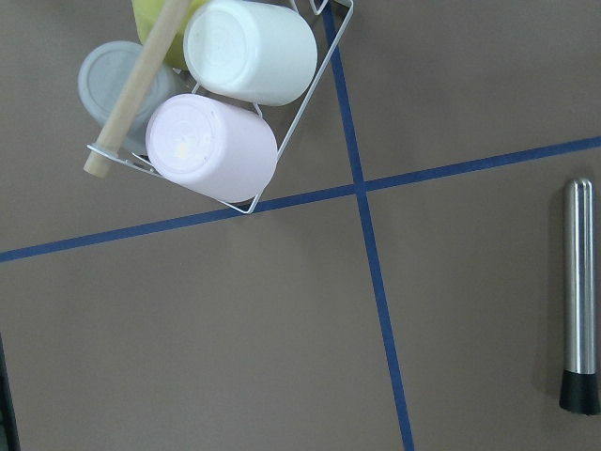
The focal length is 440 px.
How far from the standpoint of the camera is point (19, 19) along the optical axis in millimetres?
459

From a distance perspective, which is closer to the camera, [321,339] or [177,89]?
[177,89]

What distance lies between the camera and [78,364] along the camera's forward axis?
0.450 m

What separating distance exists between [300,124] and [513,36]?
0.711ft

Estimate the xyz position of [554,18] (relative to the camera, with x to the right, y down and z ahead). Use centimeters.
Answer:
(23.9, -19.8, 40.9)

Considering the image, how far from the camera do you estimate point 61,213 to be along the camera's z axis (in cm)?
45.3

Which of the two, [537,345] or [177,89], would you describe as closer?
[177,89]

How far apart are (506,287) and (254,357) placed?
250 mm

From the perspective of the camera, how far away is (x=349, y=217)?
0.425m

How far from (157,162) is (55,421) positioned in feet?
1.114

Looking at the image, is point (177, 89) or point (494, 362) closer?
point (177, 89)

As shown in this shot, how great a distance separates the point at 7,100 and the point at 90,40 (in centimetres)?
11.0

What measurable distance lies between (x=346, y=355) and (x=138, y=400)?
0.217 metres

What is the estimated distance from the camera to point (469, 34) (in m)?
0.416

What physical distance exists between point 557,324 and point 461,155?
18.1 centimetres

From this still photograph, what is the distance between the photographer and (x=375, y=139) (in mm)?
423

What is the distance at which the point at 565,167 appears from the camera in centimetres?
40.6

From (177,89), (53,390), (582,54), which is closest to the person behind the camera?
(177,89)

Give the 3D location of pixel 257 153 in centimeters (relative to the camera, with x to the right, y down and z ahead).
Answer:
(-3.1, -5.3, 31.0)

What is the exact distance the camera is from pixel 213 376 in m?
0.436

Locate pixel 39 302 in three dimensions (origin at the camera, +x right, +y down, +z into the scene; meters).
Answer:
(-0.272, 0.077, 0.454)

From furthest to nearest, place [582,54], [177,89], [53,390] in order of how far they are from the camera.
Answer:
[53,390]
[582,54]
[177,89]

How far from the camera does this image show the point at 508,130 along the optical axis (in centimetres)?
41.1
